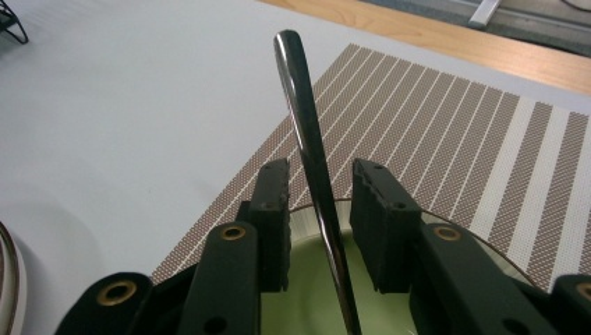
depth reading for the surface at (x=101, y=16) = 14.5 in
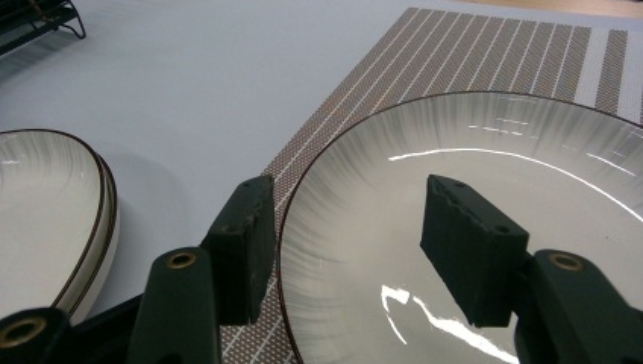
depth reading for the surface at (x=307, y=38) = 12.2 in
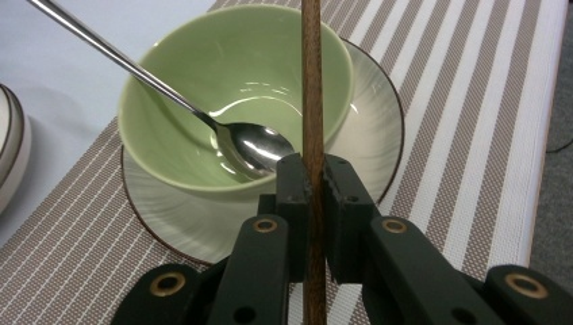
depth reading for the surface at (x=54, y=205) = 8.5 in
